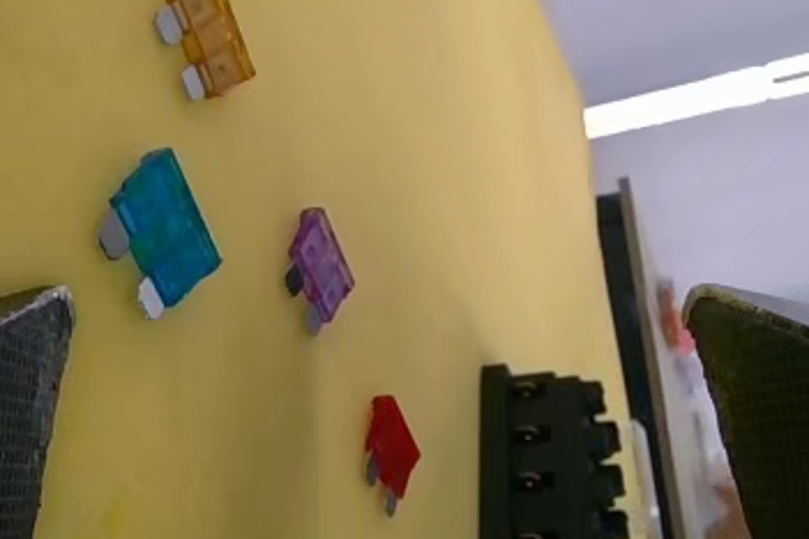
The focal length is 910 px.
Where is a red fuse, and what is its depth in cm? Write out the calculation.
Location: (392, 445)
Edge pixels: (392, 397), (392, 514)
Span in pixels = 514 - 397 = 117 px
True span ≈ 2.4 cm
Distance from the camera = focal length * true span / span in pixels = 910 * 2.4 / 117 = 18.7 cm
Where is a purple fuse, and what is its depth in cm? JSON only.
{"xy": [321, 270], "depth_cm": 17.0}
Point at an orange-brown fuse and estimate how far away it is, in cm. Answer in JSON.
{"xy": [213, 38], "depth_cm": 14.4}
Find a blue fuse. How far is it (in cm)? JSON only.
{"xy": [164, 226], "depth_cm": 12.0}
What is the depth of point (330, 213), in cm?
18.6
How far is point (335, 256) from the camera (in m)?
0.179
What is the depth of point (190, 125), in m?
0.140
